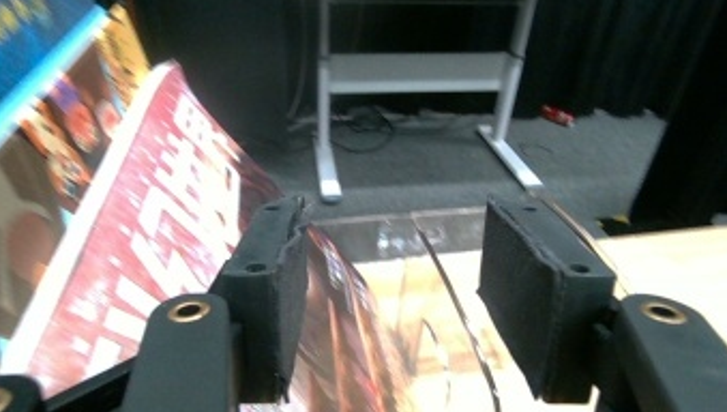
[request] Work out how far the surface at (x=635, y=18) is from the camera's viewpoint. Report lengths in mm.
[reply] 2093
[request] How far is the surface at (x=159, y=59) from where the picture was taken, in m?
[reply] 1.720
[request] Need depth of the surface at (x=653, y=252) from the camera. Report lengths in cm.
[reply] 48.5
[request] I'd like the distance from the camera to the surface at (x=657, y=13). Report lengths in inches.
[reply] 82.6
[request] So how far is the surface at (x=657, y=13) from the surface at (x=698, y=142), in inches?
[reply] 44.4
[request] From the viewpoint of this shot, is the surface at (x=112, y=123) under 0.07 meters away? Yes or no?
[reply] No
